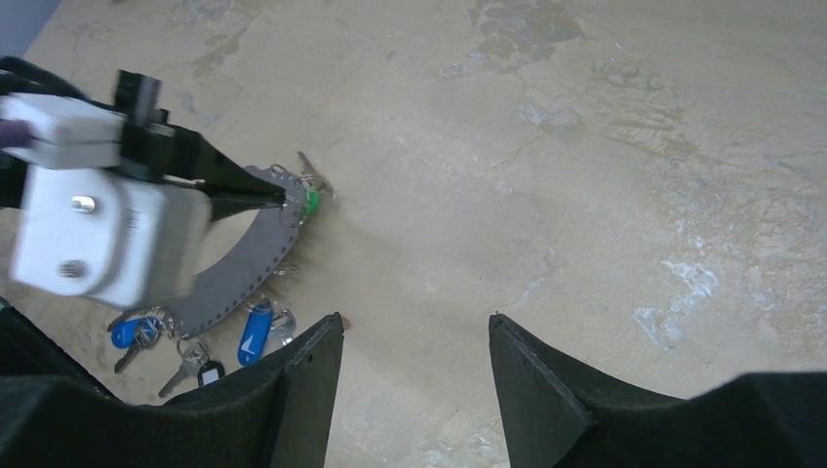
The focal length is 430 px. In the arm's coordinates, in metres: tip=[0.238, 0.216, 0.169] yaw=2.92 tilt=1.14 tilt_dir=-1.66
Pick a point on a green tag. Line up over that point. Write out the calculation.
Green tag: pixel (311, 204)
Spot straight below the gripper: (479, 343)
Offset right in the picture ~ -0.126 m
Offset up in the picture ~ 0.110 m
Picture right, in the arm's axes = (cos(yaw), sin(yaw)) = (cos(2.92), sin(2.92)) = (-0.976, 0.220)
Picture up, in the arm's axes = (-sin(yaw), cos(yaw)) = (-0.220, -0.976)
Move = offset right * picture right + offset up * picture up = -0.126 * (-0.976, 0.220) + 0.110 * (-0.220, -0.976) = (0.099, -0.135) m
New position = tip + move = (0.238, 0.216) + (0.099, -0.135) = (0.337, 0.081) m
Length of the move = sqrt(0.099**2 + (-0.135)**2) = 0.167 m
Lined up before moving (within 0.02 m)? 0.167 >= 0.02, so no
